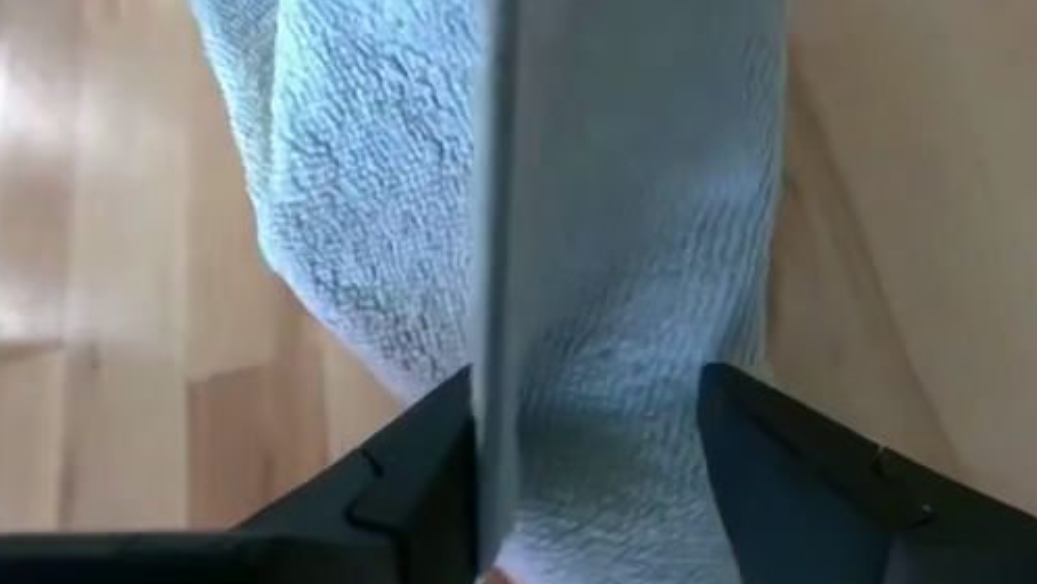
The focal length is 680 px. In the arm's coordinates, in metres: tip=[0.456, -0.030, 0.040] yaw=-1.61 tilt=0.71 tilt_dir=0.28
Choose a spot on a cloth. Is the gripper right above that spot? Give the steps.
Cloth: at (603, 254)
Where the gripper would land: (617, 404)
Offset right in the image ≈ 0.000 m
Offset up in the image ≈ 0.026 m
Image right, in the arm's axes = (cos(yaw), sin(yaw)) = (cos(-1.61), sin(-1.61)) = (-0.039, -0.999)
Image up, in the arm's axes = (-sin(yaw), cos(yaw)) = (0.999, -0.039)
Move = offset right * image right + offset up * image up = 0.000 * (-0.039, -0.999) + 0.026 * (0.999, -0.039) = (0.026, -0.001) m
Goal = tip + move = (0.456, -0.030) + (0.026, -0.001) = (0.482, -0.031) m
Distance to move = sqrt(0.026^2 + (-0.001)^2) = 0.026 m
Lined up (within 0.02 m)? 0.026 >= 0.02, so no
